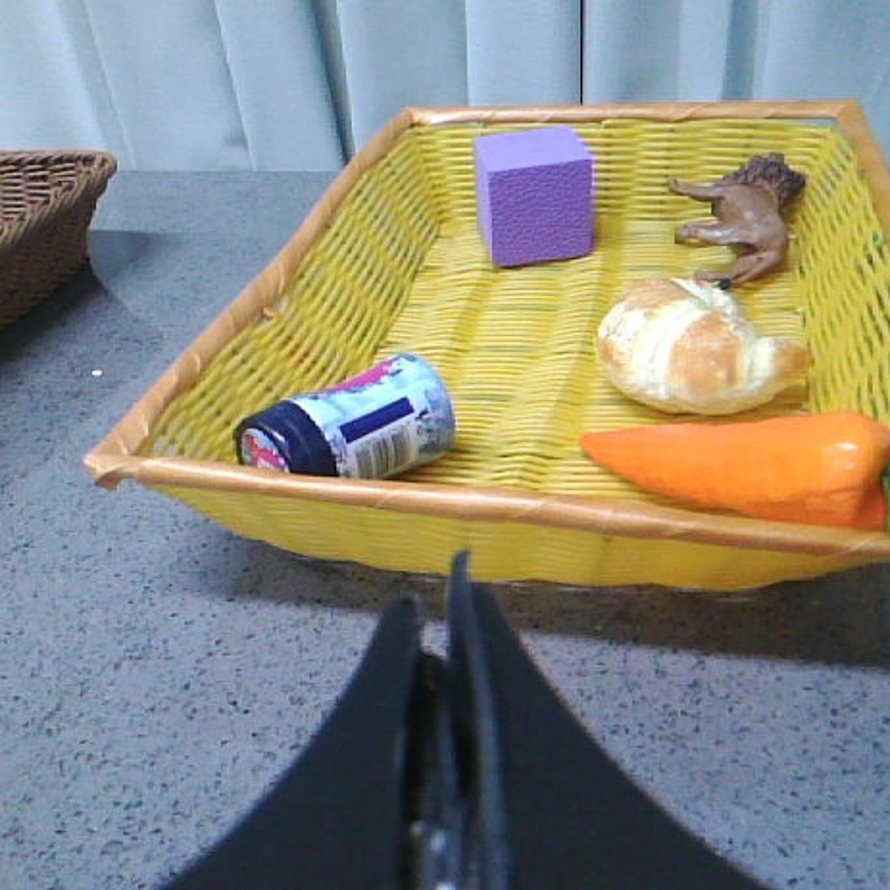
State whether the purple foam cube at (531,195) lies to the right or left of the small brown toy animal as seen in the image.
left

Toward the purple foam cube at (531,195) in the image: is the toy croissant moved up or down?
up

right or left: where does the toy croissant have to go to get to the purple foam cube at (531,195)?
left

is the toy croissant too wide for a gripper opening of 3 cm?
yes

